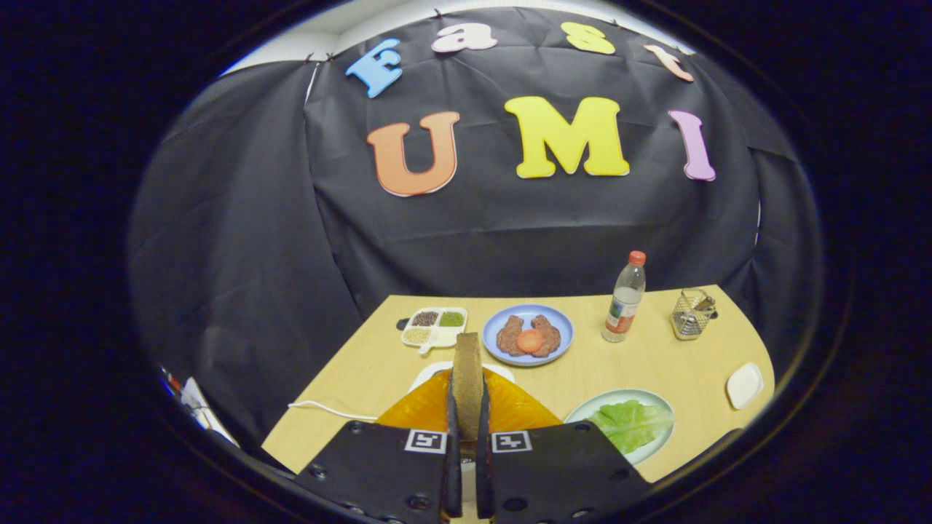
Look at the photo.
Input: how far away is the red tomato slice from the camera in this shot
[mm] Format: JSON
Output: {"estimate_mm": 474}
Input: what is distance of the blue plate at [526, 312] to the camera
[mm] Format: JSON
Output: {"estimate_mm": 592}
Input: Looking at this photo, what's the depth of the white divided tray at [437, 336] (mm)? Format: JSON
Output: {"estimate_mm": 546}
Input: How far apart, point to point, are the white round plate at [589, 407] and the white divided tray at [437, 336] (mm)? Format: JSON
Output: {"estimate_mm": 392}
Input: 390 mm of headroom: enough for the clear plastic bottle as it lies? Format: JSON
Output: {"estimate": true}
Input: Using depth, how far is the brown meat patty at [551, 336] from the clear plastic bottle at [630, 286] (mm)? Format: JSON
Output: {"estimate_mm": 216}
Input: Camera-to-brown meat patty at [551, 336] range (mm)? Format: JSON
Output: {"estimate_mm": 488}
